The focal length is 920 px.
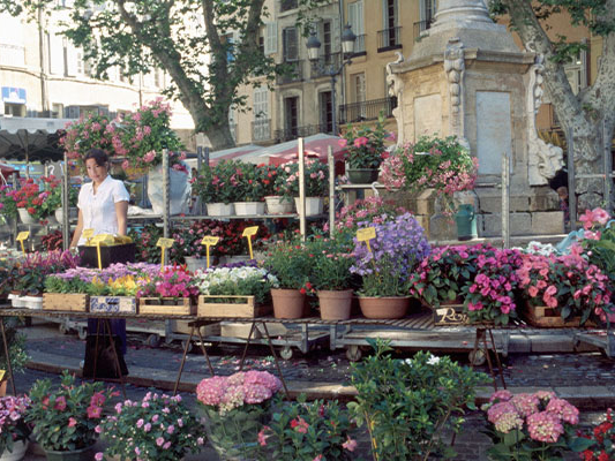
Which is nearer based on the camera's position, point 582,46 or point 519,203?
point 519,203

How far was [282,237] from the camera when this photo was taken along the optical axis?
11.1 m

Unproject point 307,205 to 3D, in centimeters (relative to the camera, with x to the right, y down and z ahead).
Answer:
(0, -28, 1032)

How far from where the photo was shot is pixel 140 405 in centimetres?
519

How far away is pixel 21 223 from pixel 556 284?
10465 mm

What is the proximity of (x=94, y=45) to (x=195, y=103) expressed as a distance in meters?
3.31

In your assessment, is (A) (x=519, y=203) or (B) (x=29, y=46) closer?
(A) (x=519, y=203)

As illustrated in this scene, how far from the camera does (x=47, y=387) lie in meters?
5.62

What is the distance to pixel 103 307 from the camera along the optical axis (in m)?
5.96

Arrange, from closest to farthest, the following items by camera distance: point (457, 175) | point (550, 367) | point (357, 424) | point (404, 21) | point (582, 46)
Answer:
1. point (357, 424)
2. point (550, 367)
3. point (457, 175)
4. point (582, 46)
5. point (404, 21)

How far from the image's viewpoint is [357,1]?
3908 centimetres

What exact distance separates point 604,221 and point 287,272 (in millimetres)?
1942

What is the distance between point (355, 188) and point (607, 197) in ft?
9.49

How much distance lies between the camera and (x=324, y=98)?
136 feet

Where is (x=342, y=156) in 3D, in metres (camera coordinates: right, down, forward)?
(0.55, -1.18, 14.62)

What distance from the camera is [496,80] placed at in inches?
461

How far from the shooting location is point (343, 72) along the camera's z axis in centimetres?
3927

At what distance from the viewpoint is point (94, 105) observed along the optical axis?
143 ft

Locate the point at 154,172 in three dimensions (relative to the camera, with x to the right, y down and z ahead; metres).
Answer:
(-2.01, -0.76, 12.10)

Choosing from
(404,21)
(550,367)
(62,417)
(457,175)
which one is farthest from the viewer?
(404,21)

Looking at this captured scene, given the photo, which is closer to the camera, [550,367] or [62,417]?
[62,417]

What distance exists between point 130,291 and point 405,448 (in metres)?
2.42

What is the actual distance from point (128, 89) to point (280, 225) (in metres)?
36.2
